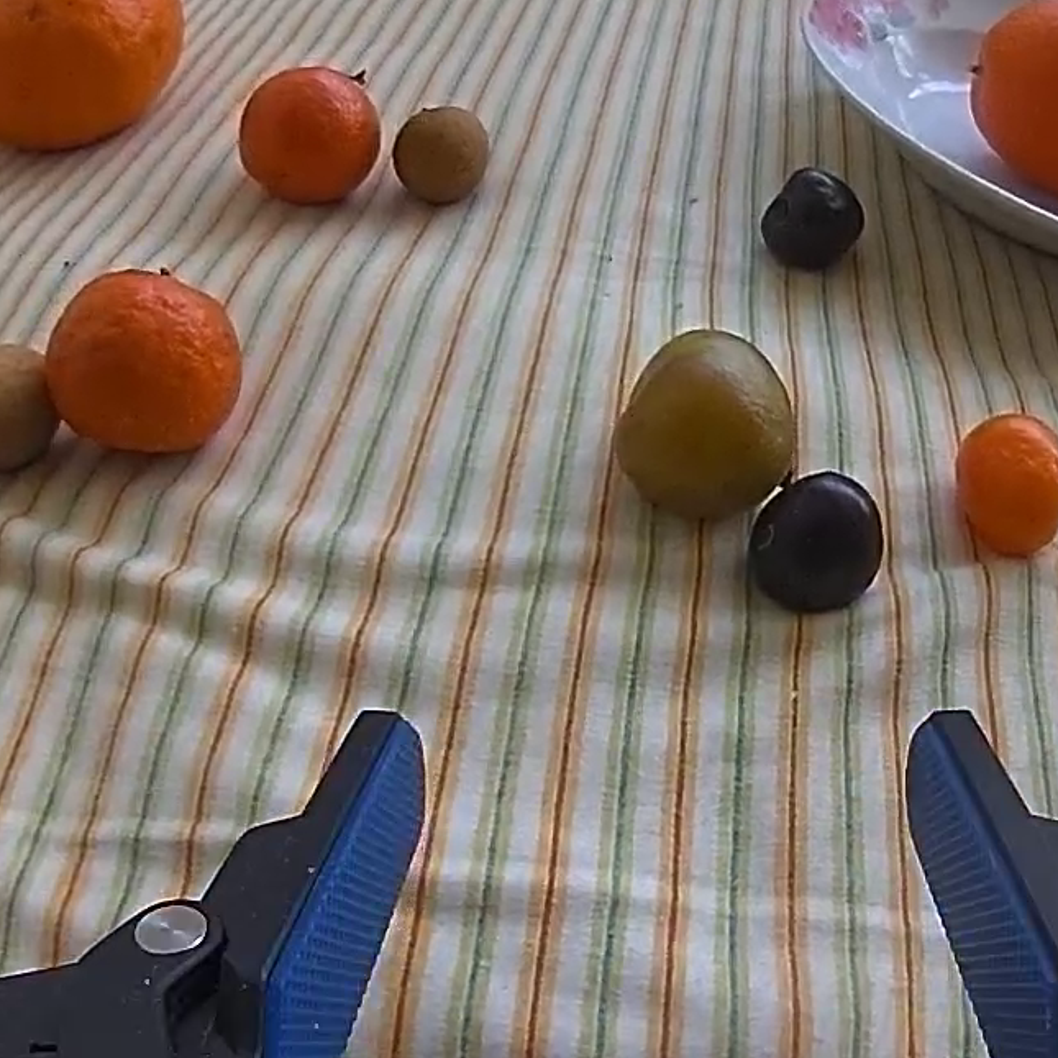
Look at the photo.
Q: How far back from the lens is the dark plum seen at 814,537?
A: Approx. 17.4cm.
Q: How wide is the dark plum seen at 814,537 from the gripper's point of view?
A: Approx. 2.5cm.
